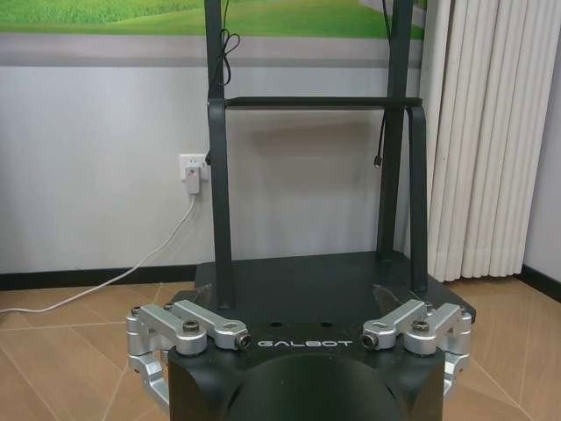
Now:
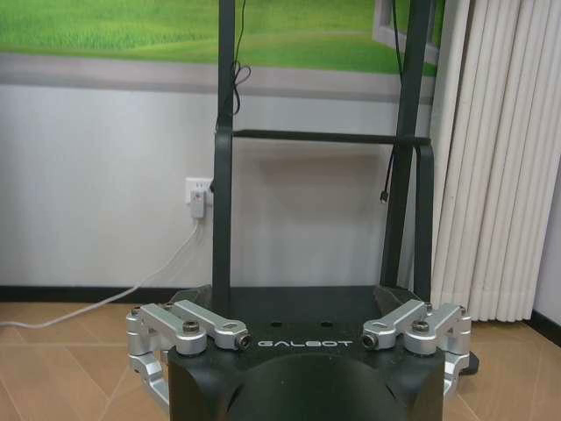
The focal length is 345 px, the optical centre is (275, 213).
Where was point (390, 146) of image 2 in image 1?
[381, 112]
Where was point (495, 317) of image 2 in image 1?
[488, 274]
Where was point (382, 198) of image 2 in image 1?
[376, 163]
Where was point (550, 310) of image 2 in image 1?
[538, 263]
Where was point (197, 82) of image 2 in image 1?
[184, 55]
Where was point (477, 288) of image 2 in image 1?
[470, 246]
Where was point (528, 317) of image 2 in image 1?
[518, 271]
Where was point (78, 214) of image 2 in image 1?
[72, 197]
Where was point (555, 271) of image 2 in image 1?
[543, 225]
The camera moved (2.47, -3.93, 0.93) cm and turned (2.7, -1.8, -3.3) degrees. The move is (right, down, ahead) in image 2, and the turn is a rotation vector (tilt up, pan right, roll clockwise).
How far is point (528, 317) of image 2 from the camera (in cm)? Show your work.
In image 1: (518, 271)
Lens distortion: small
Without the rotation = (518, 271) rotated by (-2.7, 1.8, 3.3) degrees = (533, 304)
Shift in y = 304 - 317 = -13 px
Pixels from centre = 304 - 213 = 91 px
Depth = (focal length * move down - pixels from centre * move ahead) / shift = (345 * (-3.93) - 91 * 0.93) / (-13) = (-1355.85 - 84.63) / (-13) = -1440.48 / (-13) = 110.8 cm
